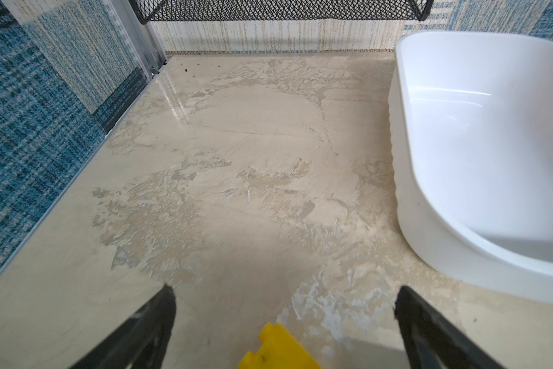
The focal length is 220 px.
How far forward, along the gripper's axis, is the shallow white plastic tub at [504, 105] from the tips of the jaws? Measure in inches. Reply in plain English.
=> 7.6 inches forward.
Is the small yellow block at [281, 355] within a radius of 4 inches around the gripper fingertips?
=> Yes.
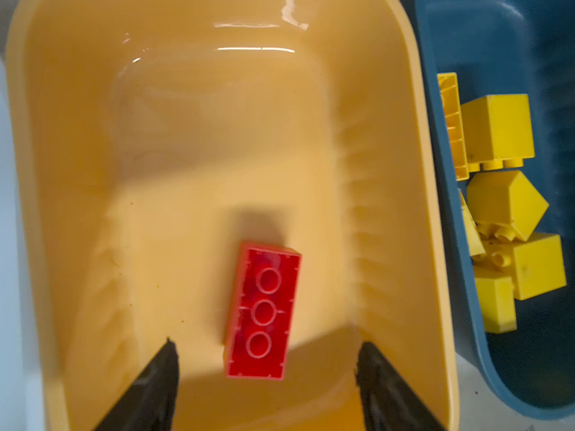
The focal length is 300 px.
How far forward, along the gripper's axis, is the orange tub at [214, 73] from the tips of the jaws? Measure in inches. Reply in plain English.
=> 4.9 inches forward.
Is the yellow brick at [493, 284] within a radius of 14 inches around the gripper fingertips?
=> Yes.
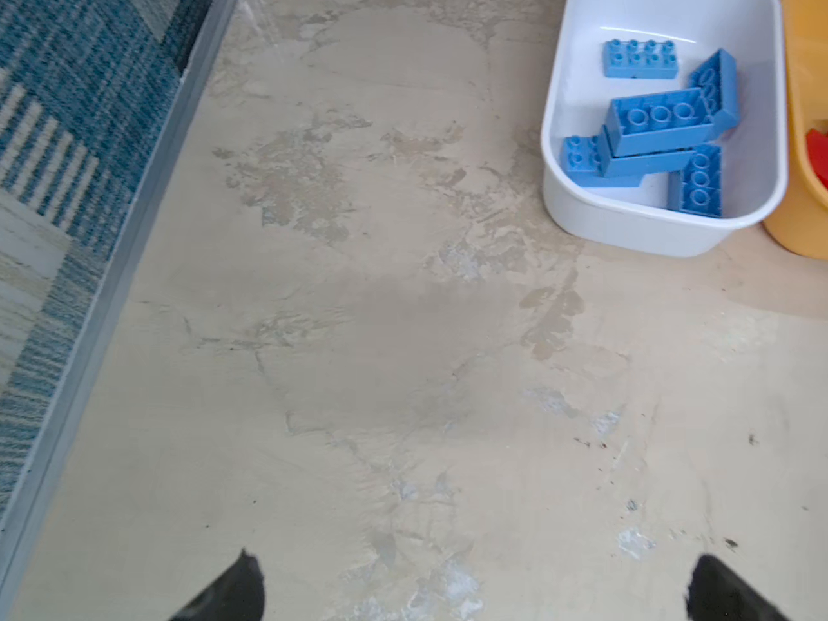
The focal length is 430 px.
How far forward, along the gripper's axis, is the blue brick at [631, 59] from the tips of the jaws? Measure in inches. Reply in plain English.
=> 14.9 inches forward.
